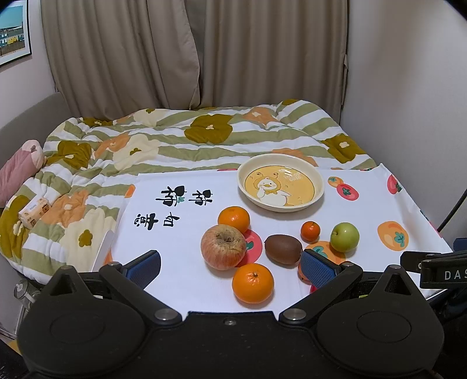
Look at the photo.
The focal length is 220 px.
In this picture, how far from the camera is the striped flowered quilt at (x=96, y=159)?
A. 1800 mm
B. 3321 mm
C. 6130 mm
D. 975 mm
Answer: D
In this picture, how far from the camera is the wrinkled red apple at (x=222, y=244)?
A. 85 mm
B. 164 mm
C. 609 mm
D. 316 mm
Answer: D
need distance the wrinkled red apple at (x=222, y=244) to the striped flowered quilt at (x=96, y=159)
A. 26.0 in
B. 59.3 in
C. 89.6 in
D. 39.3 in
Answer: D
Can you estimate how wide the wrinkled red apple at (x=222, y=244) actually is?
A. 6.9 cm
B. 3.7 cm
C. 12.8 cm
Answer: A
